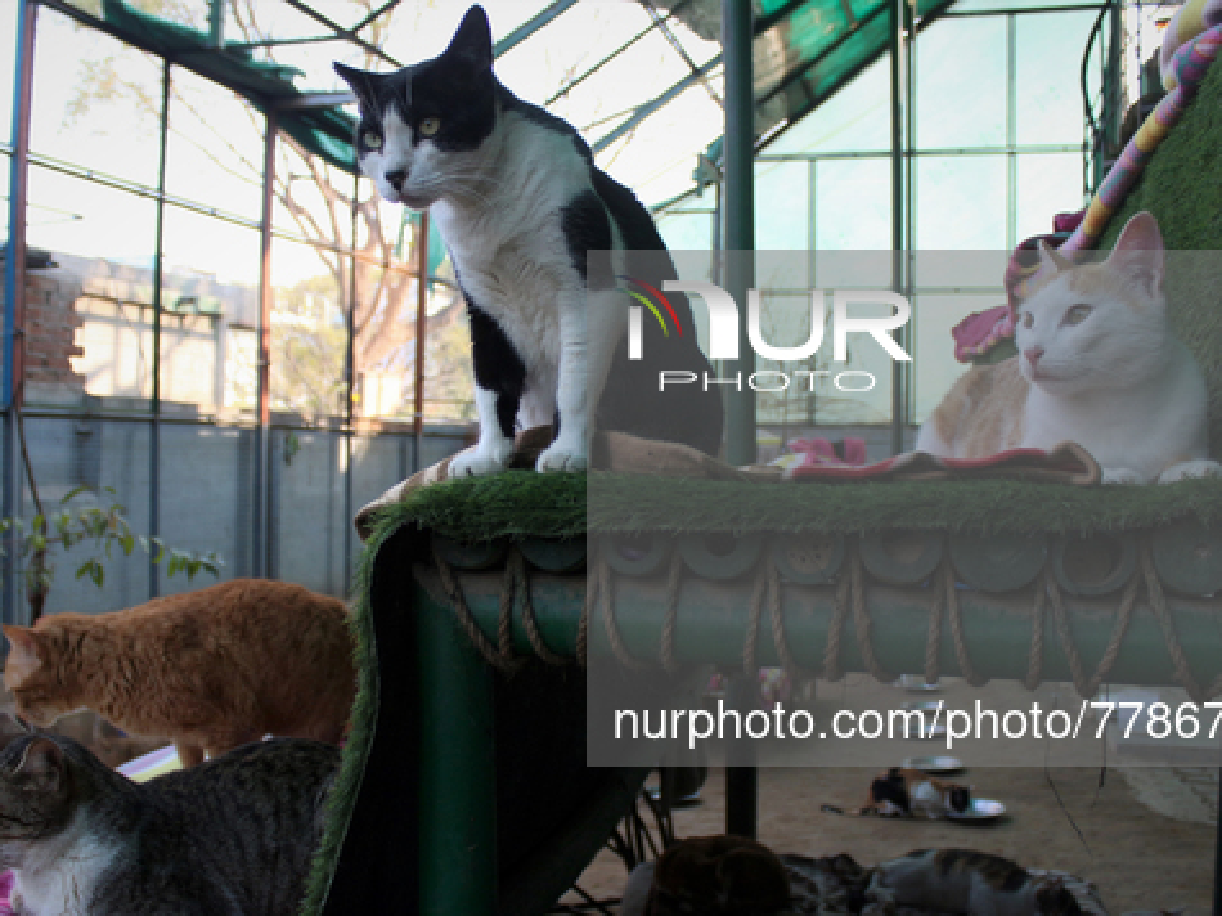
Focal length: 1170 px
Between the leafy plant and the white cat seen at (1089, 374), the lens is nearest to the white cat.
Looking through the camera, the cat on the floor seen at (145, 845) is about 124 centimeters away.
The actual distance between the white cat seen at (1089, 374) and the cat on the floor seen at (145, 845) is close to 109 centimeters.
